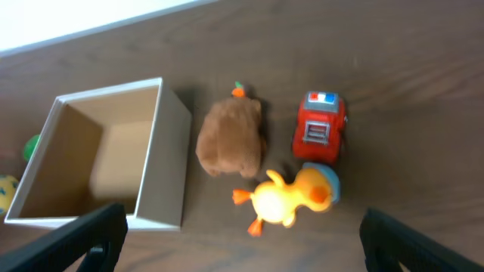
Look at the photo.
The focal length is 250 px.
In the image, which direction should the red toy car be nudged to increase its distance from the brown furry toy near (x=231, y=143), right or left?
Right.

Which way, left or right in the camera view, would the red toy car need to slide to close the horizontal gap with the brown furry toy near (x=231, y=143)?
Left.

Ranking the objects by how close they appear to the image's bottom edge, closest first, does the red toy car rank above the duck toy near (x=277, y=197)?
No.

